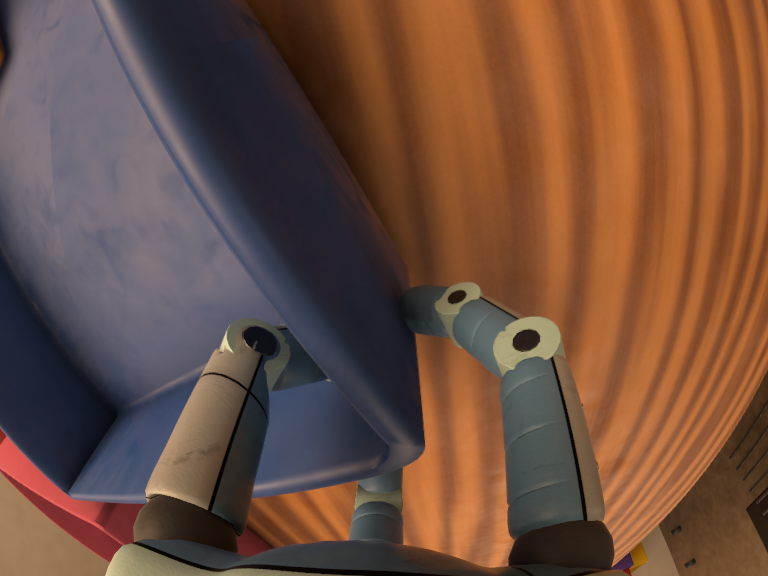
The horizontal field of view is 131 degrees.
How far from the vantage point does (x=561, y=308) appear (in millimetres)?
200

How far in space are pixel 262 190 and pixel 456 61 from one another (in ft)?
0.443

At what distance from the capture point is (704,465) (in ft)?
1.145

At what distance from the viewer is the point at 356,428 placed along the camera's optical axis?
9.9cm

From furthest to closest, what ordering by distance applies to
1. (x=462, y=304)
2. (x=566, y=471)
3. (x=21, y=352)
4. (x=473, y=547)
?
(x=473, y=547) > (x=21, y=352) > (x=462, y=304) > (x=566, y=471)

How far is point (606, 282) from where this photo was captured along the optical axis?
0.626 feet

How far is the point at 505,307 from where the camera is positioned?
0.092 m

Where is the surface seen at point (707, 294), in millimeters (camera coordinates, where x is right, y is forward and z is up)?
(278, 193, -6)

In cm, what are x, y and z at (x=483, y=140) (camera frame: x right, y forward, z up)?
(5.1, 15.6, 7.6)

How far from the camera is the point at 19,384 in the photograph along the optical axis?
16.0cm

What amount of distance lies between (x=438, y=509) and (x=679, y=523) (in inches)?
72.41

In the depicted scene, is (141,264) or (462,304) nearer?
(462,304)

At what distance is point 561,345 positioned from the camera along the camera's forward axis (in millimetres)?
71

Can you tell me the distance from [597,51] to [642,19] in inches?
1.95

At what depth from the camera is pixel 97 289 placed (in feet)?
0.619

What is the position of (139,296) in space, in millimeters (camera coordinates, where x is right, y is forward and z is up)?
(-169, 190, -6)

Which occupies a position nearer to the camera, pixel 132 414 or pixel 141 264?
pixel 141 264

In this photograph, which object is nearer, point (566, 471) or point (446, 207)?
point (566, 471)

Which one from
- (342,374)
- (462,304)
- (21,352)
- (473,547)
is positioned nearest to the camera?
(342,374)

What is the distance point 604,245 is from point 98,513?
18.00 inches

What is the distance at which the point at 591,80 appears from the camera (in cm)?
13.5

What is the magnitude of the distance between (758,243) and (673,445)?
286 mm

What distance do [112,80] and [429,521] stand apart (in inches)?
20.15
